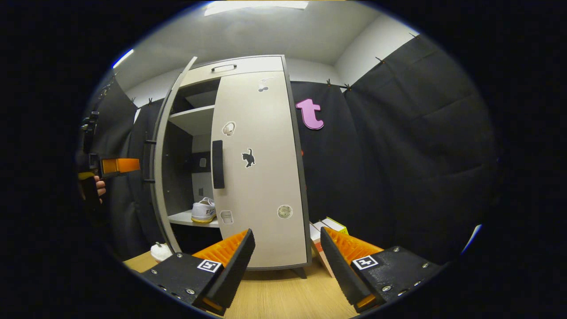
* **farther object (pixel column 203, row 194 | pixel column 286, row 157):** Pixel column 203, row 194
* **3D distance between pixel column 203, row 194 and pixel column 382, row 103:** 123.0cm
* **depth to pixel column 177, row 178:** 50.1cm
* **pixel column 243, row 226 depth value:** 36.7cm
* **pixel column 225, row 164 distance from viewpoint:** 38.7cm
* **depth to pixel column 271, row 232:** 37.2cm
